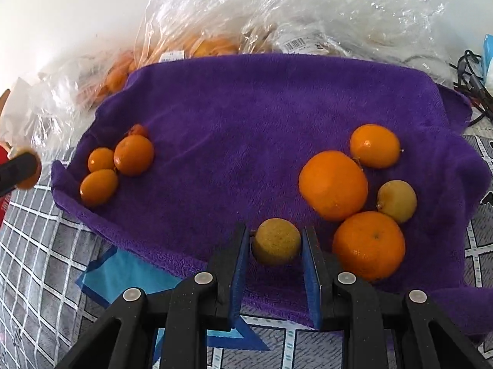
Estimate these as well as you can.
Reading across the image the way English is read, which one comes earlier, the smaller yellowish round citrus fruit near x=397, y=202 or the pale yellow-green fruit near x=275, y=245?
The pale yellow-green fruit.
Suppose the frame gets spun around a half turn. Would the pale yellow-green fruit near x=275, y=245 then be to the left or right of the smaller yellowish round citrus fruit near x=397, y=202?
Right.
